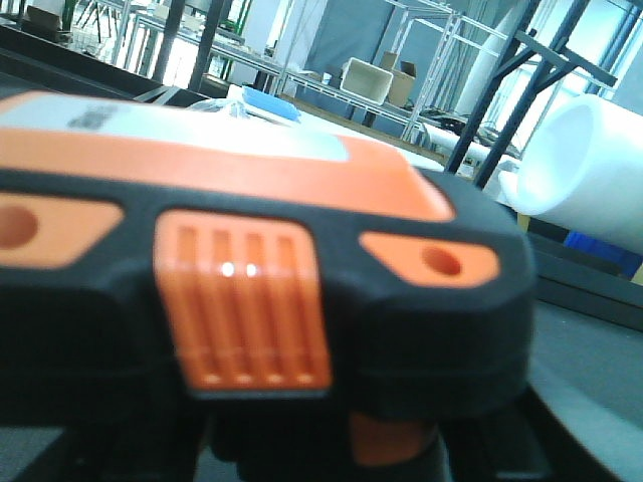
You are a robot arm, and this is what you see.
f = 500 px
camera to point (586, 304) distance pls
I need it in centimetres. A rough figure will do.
Close to 91 cm.
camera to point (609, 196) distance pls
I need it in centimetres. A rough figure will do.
Close to 127 cm.
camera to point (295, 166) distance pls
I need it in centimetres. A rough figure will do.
Close to 7 cm.
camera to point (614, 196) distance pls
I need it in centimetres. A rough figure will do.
Close to 127 cm.
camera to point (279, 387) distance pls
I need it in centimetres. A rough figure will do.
Close to 6 cm.
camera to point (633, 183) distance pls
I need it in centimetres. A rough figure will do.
Close to 126 cm.
